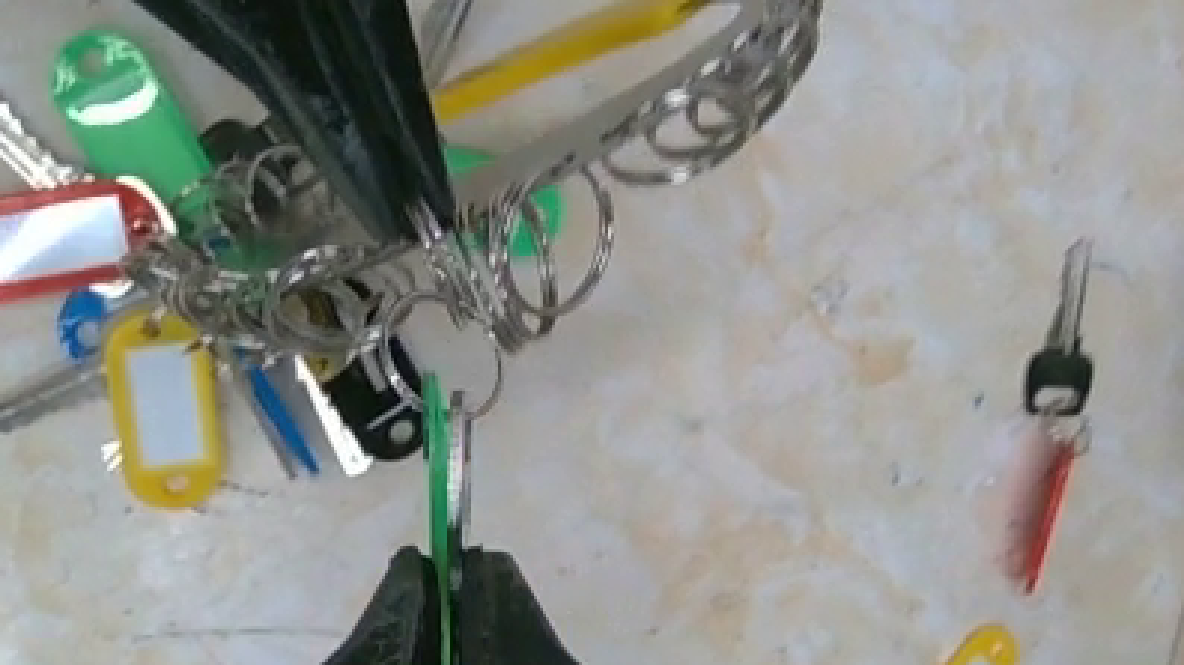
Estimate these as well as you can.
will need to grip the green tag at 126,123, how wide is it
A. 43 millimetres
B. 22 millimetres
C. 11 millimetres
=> B. 22 millimetres
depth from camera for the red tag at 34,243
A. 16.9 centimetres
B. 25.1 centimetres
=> B. 25.1 centimetres
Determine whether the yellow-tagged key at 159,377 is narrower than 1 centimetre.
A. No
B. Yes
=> A. No
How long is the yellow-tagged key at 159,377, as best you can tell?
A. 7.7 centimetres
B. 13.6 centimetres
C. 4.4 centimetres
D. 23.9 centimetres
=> C. 4.4 centimetres
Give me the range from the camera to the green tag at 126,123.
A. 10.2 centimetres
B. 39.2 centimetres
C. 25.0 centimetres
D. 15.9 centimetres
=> C. 25.0 centimetres
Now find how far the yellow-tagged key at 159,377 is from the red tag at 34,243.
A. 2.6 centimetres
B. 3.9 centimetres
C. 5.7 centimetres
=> B. 3.9 centimetres
